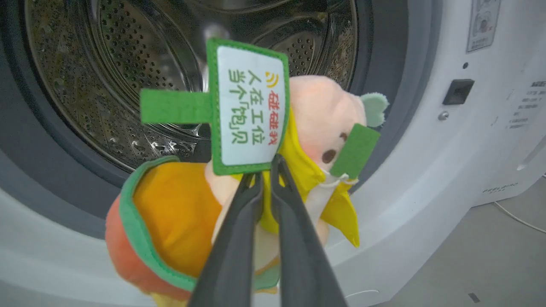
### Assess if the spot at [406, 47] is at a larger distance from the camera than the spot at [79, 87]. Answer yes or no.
no

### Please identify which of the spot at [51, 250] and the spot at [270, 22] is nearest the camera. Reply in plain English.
The spot at [51, 250] is nearer.

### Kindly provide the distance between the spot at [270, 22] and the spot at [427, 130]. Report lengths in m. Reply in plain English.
~0.389 meters

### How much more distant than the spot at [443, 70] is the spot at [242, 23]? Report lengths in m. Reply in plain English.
0.278 meters, approximately.

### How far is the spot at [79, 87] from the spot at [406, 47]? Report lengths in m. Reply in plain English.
~0.469 meters

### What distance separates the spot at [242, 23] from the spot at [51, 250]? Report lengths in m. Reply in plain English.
It comes to 0.464 meters.

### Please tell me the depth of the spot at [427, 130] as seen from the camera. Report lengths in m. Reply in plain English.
It's about 0.190 meters away.

